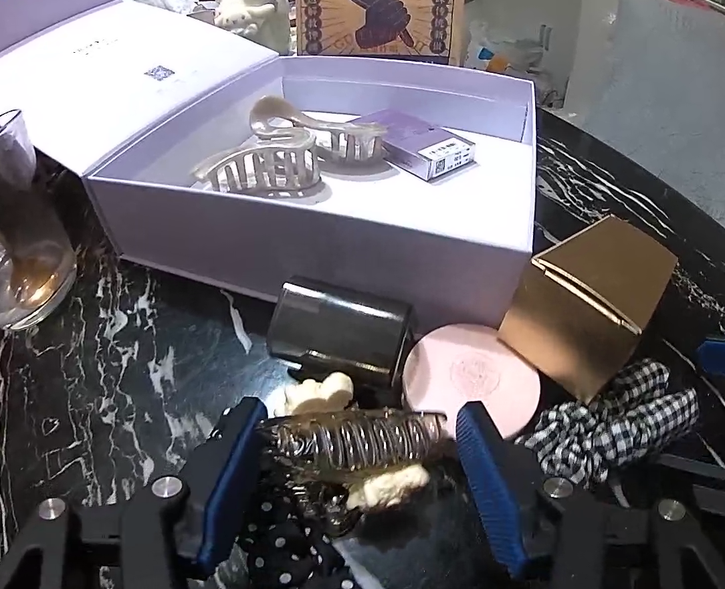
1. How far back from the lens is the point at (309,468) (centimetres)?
10.7
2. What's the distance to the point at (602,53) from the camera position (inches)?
48.8
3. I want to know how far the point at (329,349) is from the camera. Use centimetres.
12.8
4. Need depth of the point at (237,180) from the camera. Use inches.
9.3
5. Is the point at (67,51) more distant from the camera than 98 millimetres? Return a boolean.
true
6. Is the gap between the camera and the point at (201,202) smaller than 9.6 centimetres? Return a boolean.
false
